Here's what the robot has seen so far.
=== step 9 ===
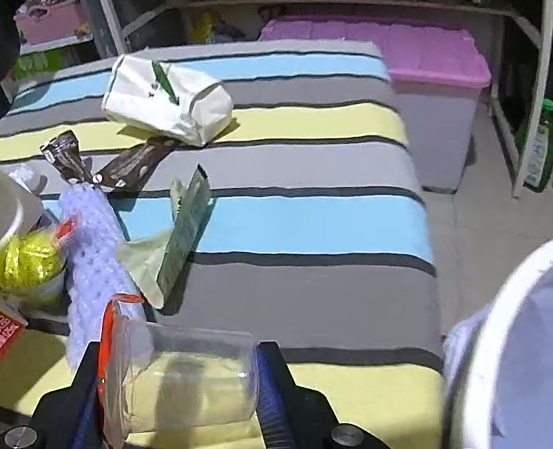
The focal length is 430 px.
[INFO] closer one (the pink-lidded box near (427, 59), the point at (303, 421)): the point at (303, 421)
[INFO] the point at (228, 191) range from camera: 25 centimeters
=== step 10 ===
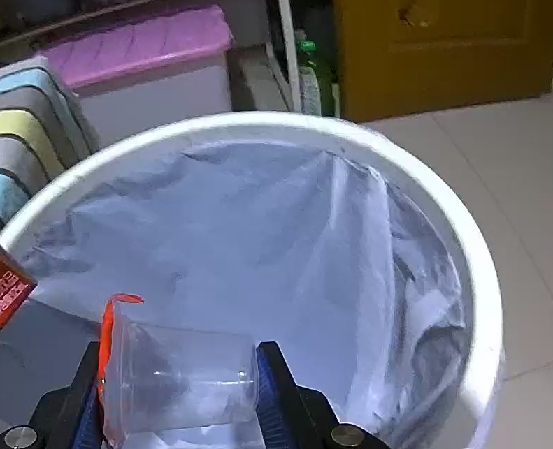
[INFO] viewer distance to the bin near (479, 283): 16 centimeters
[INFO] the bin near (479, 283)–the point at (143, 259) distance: 21 centimeters
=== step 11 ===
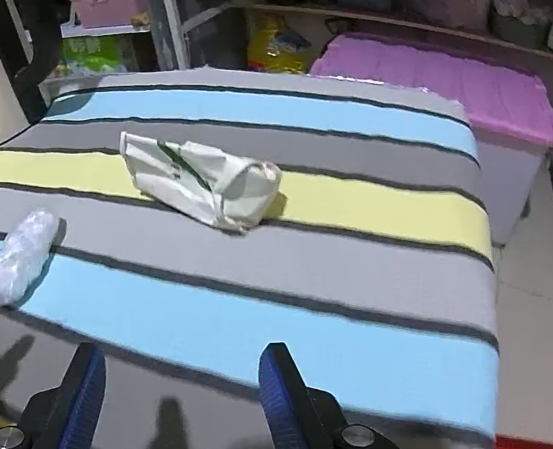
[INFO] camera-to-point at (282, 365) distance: 11 centimeters
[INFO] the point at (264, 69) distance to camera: 122 centimeters
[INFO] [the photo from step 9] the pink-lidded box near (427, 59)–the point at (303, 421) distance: 90 centimeters
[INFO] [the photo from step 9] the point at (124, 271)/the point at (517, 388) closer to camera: the point at (124, 271)
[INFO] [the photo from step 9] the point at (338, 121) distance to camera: 30 centimeters
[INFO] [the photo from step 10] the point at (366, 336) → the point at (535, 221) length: 85 centimeters
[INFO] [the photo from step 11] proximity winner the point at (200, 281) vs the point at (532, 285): the point at (200, 281)
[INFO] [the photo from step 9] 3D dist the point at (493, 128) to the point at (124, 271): 131 centimeters
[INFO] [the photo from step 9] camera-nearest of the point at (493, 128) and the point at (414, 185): the point at (414, 185)
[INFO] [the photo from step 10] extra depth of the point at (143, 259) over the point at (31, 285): 14 centimeters
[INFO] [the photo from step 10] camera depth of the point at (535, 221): 88 centimeters
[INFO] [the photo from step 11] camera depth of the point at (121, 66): 110 centimeters
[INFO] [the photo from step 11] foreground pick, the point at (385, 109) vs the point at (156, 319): the point at (156, 319)
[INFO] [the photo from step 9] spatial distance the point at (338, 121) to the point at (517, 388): 22 centimeters
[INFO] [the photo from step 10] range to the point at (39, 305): 21 centimeters
